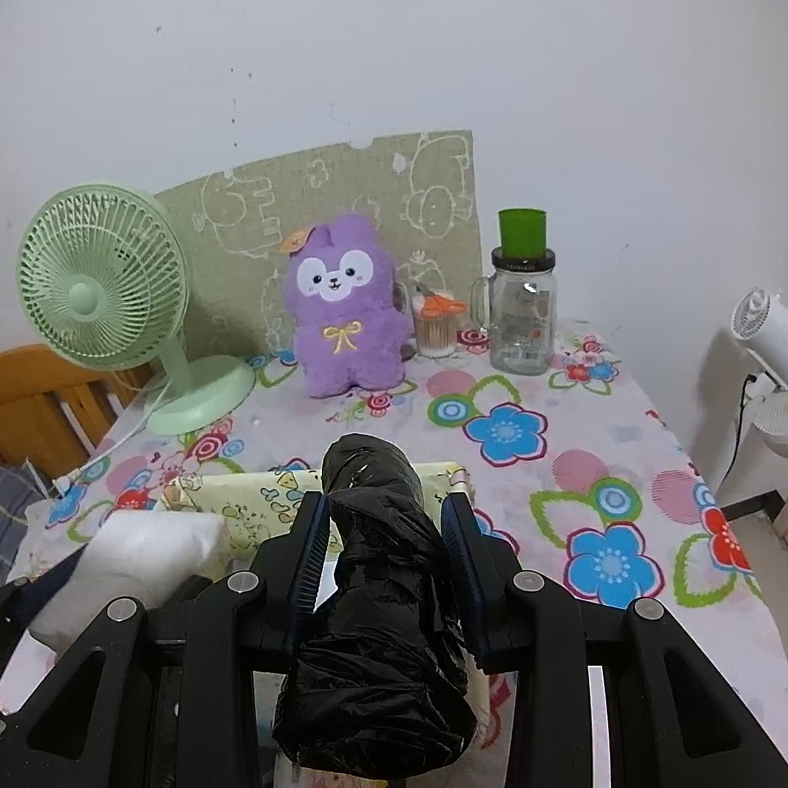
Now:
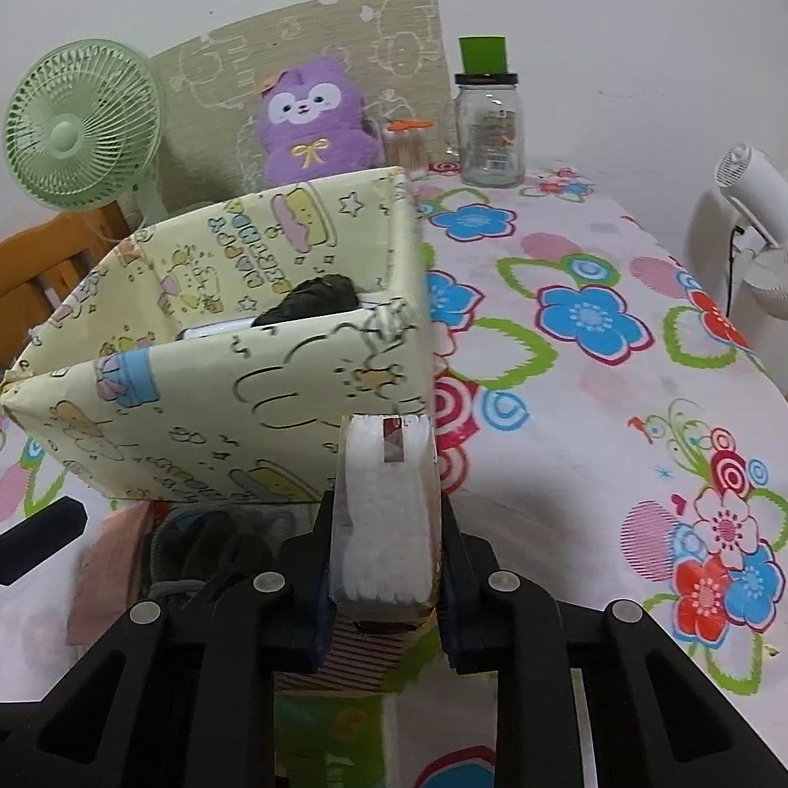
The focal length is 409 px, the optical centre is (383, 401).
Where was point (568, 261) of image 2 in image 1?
[596, 491]
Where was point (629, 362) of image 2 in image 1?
hidden
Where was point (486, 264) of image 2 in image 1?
[520, 500]
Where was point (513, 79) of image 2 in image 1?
[550, 263]
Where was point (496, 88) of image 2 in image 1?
[534, 276]
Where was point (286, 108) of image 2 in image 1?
[316, 278]
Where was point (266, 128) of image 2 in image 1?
[294, 296]
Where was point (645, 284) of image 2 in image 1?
[664, 511]
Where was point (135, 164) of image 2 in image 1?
[160, 335]
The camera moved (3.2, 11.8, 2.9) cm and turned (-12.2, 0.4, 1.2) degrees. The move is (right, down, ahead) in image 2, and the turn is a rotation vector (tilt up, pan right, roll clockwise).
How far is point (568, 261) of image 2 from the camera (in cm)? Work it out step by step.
In image 1: (596, 491)
Lens distortion: too large to triangulate
Depth ≈ 28.9 cm
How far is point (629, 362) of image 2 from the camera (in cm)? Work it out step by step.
In image 1: hidden, so can't triangulate
Depth ≈ 20.9 cm
